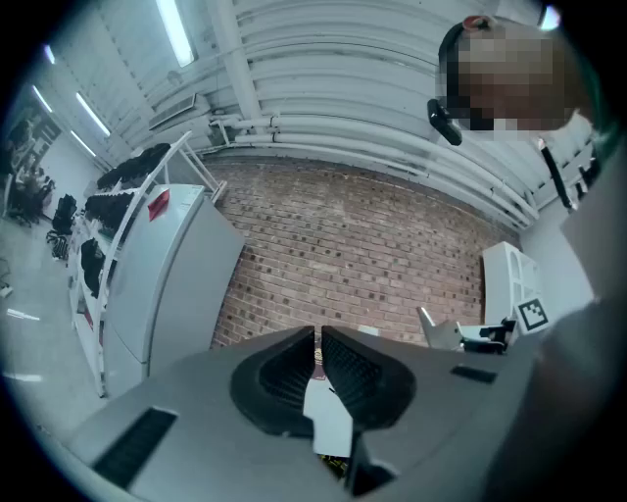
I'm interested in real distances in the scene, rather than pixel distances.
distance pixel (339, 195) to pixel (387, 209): 438 mm
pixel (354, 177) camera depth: 1315 mm
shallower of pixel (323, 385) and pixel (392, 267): pixel (323, 385)
